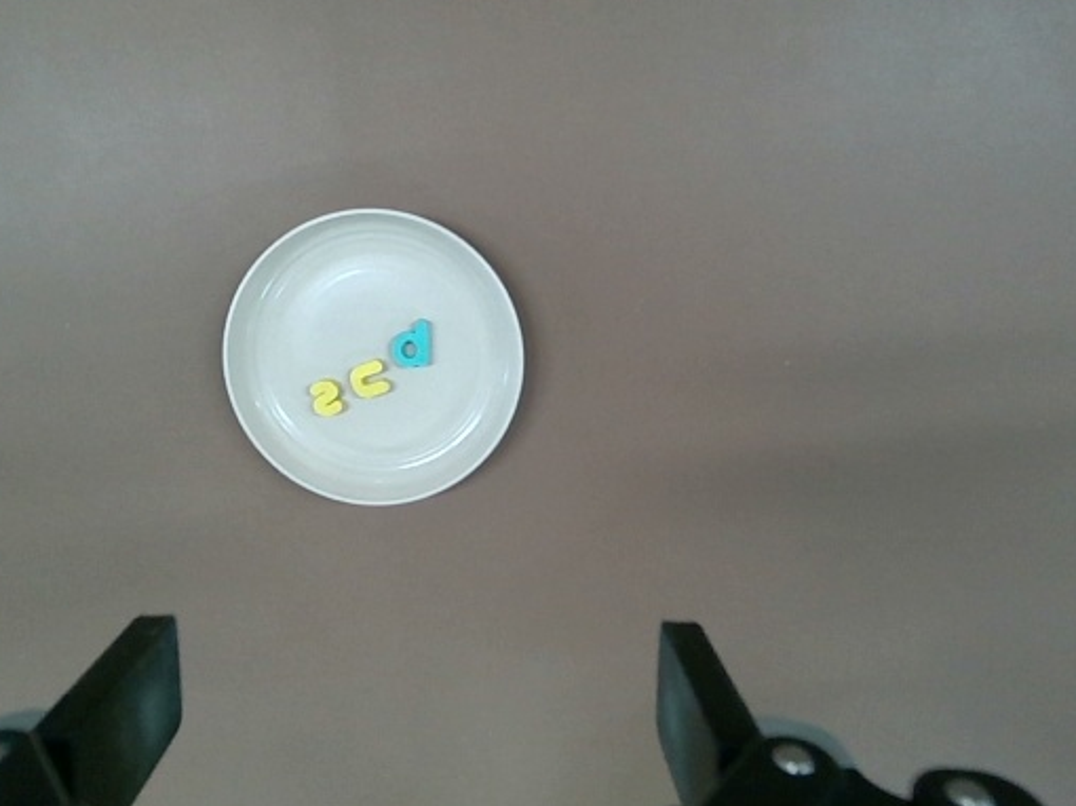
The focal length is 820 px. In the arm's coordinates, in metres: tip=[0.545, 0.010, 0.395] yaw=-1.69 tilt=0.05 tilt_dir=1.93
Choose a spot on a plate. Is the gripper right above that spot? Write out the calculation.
Plate: pixel (374, 334)
Where the gripper would land: (485, 350)
Error right in the picture ≈ -0.075 m
Error up in the picture ≈ 0.011 m
Picture right, in the arm's axes = (cos(yaw), sin(yaw)) = (cos(-1.69), sin(-1.69)) = (-0.119, -0.993)
Picture up, in the arm's axes = (-sin(yaw), cos(yaw)) = (0.993, -0.119)
Move = error right × picture right + error up × picture up = -0.075 × (-0.119, -0.993) + 0.011 × (0.993, -0.119) = (0.020, 0.073) m
Goal = tip + move = (0.545, 0.010) + (0.020, 0.073) = (0.565, 0.083) m
Length of the move = √(0.020² + 0.073²) = 0.076 m
Lined up (within 0.02 m)? 0.076 ≥ 0.02, so no
